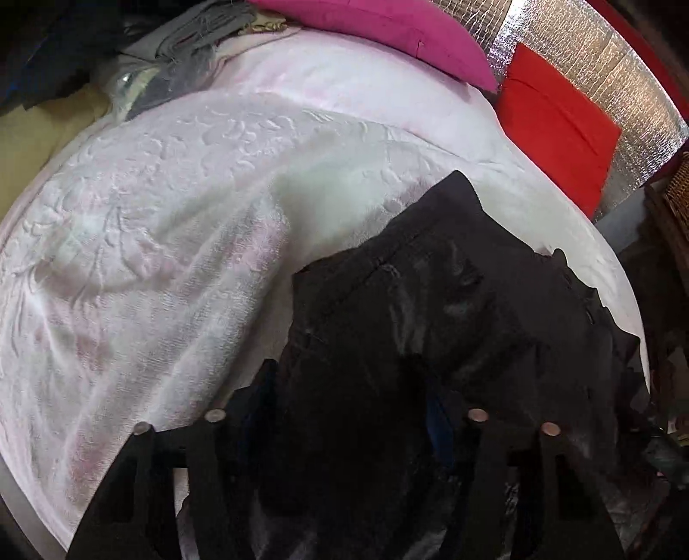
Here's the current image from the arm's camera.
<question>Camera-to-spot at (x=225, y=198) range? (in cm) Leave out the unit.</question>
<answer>17.3</answer>
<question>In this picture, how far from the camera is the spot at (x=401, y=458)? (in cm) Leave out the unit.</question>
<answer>9.3</answer>
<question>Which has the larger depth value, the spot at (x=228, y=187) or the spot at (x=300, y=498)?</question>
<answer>spot at (x=228, y=187)</answer>
